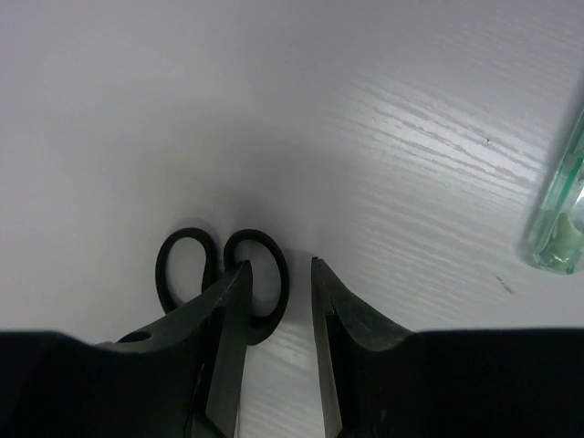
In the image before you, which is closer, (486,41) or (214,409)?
(214,409)

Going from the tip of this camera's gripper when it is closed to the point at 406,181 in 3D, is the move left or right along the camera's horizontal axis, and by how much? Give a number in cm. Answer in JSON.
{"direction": "right", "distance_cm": 4.9}

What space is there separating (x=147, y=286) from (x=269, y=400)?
2.99 inches

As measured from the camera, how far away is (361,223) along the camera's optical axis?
146 mm

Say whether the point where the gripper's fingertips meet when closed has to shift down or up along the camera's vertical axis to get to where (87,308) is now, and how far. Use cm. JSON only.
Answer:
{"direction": "down", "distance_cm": 2.1}

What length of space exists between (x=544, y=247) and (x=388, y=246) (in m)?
0.059

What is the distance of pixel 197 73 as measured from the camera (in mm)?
142

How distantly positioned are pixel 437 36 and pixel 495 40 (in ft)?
0.068

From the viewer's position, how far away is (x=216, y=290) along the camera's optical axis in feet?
0.355

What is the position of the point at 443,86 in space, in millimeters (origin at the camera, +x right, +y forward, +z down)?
(56, 134, -51)

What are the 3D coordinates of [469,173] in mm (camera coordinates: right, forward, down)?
(68, 139, -19)

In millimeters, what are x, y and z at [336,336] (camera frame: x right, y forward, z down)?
(9, 77, 24)

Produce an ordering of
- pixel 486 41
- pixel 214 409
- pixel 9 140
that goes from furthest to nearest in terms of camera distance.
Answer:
pixel 9 140 → pixel 486 41 → pixel 214 409

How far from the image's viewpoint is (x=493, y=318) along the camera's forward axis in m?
0.147

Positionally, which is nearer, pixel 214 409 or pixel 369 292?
pixel 214 409

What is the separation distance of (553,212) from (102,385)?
0.511 ft

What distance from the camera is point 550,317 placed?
14.5cm

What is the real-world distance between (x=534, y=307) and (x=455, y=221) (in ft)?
0.159

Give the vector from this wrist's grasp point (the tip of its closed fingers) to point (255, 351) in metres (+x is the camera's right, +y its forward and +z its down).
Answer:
(-0.012, 0.011, 0.039)

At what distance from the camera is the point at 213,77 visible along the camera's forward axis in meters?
0.142

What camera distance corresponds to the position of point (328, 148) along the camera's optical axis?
0.467 ft

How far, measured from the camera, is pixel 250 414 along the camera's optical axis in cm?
16.6

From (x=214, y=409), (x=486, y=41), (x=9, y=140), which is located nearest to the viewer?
(x=214, y=409)

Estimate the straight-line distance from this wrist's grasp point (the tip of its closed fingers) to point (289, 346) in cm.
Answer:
3.7

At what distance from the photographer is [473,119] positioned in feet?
0.444

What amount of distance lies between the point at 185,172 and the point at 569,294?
16.3 centimetres
